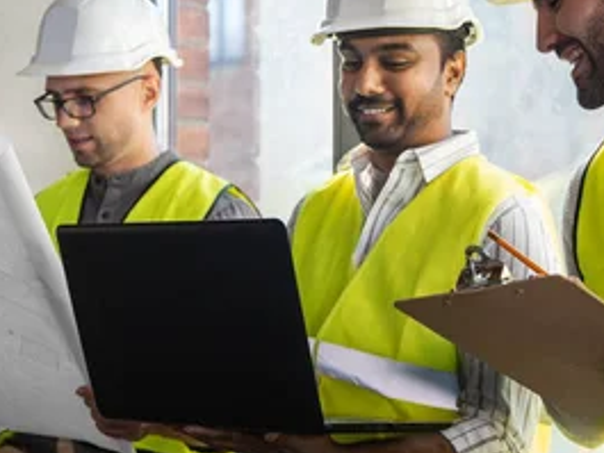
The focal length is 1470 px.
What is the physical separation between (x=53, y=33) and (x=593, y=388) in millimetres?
1557

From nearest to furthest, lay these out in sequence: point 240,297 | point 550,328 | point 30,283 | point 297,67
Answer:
point 550,328 → point 240,297 → point 30,283 → point 297,67

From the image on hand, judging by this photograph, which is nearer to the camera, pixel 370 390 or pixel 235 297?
pixel 235 297

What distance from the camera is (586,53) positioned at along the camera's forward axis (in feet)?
6.45

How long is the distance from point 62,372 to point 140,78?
2.48 feet

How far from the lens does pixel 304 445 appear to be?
210cm

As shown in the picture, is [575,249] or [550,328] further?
[575,249]

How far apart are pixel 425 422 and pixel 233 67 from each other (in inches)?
60.4

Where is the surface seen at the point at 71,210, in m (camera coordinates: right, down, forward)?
(-0.45, -0.03, 2.92)

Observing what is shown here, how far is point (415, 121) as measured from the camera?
238 cm

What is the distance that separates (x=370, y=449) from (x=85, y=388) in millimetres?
507

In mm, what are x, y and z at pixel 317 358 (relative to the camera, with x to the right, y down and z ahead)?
(25, 206, 2290)

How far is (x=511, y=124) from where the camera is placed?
2.90m

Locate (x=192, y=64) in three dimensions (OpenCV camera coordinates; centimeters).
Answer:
(-26, -39, 357)

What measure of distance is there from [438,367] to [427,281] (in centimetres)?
13

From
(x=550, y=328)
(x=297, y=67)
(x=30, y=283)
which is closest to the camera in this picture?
(x=550, y=328)

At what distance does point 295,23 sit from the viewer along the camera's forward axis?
334cm

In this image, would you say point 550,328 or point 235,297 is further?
point 235,297

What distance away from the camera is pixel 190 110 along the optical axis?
3.59m

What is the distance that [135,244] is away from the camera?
1.97 m

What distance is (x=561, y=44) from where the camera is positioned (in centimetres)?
200

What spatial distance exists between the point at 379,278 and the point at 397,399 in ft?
0.64

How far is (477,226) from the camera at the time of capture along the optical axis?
2192 millimetres
